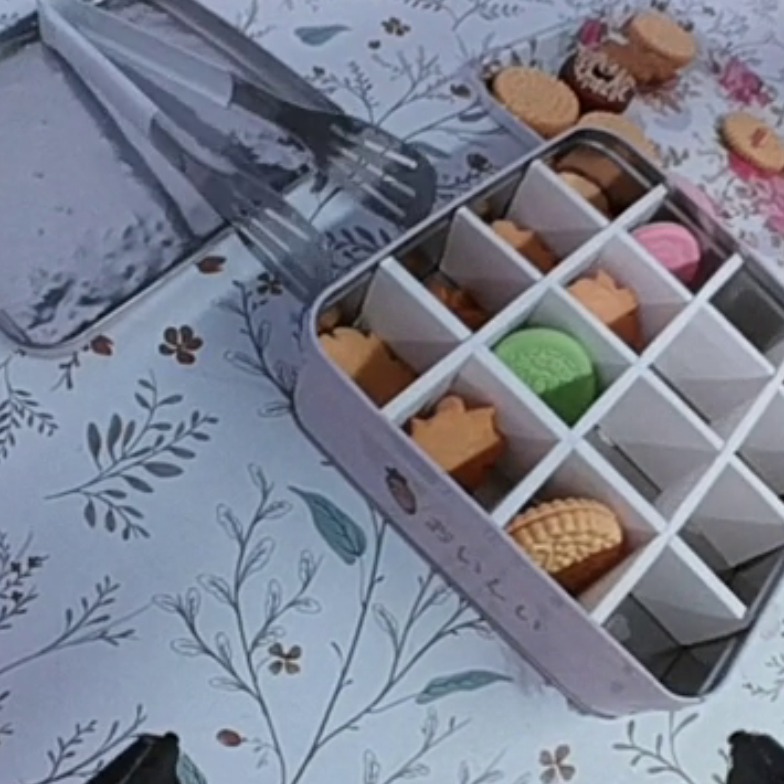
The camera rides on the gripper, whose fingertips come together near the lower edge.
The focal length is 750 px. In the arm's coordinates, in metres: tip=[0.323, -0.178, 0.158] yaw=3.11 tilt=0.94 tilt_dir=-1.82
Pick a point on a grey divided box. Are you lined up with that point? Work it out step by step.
Grey divided box: at (707, 383)
Going straight down, the gripper lands at: (324, 762)
Gap right in the image ≈ 0.149 m
Gap up in the image ≈ 0.150 m
Image right, in the arm's axes = (cos(yaw), sin(yaw)) = (cos(3.11), sin(3.11)) = (-1.000, 0.032)
Image up, in the arm's axes = (-sin(yaw), cos(yaw)) = (-0.032, -1.000)
Move = gap right * image right + gap up * image up = 0.149 * (-1.000, 0.032) + 0.150 * (-0.032, -1.000) = (-0.154, -0.145) m
Goal = tip + move = (0.323, -0.178) + (-0.154, -0.145) = (0.169, -0.323) m
Distance to move = sqrt((-0.154)^2 + (-0.145)^2) = 0.212 m
Lined up (within 0.02 m)? 0.212 >= 0.02, so no
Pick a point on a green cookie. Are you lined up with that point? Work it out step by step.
Green cookie: at (544, 356)
Going straight down, the gripper lands at: (324, 762)
Gap right in the image ≈ 0.067 m
Gap up in the image ≈ 0.140 m
Image right, in the arm's axes = (cos(yaw), sin(yaw)) = (cos(3.11), sin(3.11)) = (-1.000, 0.032)
Image up, in the arm's axes = (-sin(yaw), cos(yaw)) = (-0.032, -1.000)
Move = gap right * image right + gap up * image up = 0.067 * (-1.000, 0.032) + 0.140 * (-0.032, -1.000) = (-0.071, -0.138) m
Goal = tip + move = (0.323, -0.178) + (-0.071, -0.138) = (0.252, -0.316) m
Distance to move = sqrt((-0.071)^2 + (-0.138)^2) = 0.155 m
Lined up (within 0.02 m)? 0.155 >= 0.02, so no
